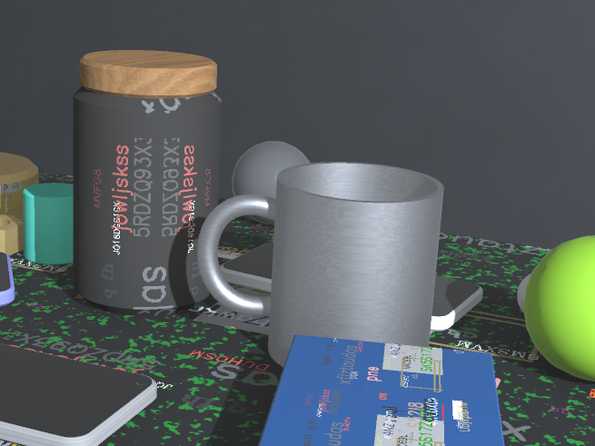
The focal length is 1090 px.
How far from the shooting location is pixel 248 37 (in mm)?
1079

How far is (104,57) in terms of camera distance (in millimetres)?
558

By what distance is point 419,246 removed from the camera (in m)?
0.493

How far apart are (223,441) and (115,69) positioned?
7.74 inches

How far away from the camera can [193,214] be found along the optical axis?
0.559 meters

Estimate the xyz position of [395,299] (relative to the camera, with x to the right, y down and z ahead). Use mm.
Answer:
(44, 35, 493)

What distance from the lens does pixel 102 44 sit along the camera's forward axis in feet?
3.734

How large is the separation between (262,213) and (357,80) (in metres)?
0.556

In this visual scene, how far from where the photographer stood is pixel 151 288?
55.9cm

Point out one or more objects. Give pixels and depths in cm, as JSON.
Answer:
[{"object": "cylinder", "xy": [48, 223], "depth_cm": 63.1}, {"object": "jar", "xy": [143, 178], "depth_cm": 54.2}]

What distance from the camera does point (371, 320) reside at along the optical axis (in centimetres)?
49.2

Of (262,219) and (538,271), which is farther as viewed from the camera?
(262,219)

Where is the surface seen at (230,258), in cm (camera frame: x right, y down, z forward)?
(-4.1, 2.2, 66.9)

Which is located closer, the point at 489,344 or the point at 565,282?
the point at 565,282

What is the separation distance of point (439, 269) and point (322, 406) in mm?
273

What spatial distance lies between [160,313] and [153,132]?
3.85 inches

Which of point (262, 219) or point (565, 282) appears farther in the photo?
point (262, 219)

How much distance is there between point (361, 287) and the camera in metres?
0.487
